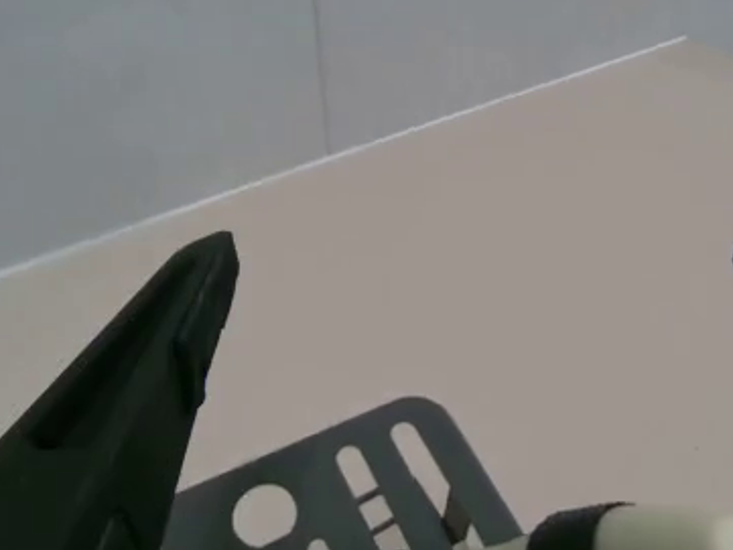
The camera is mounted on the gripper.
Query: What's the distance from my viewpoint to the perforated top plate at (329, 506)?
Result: 7.2 inches
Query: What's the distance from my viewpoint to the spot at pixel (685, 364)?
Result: 19.6 inches
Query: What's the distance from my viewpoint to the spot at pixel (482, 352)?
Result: 20.4 inches
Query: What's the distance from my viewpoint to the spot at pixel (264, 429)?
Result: 18.4 inches
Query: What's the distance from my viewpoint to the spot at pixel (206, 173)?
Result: 25.6 inches
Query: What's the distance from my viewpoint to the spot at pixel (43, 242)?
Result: 23.8 inches
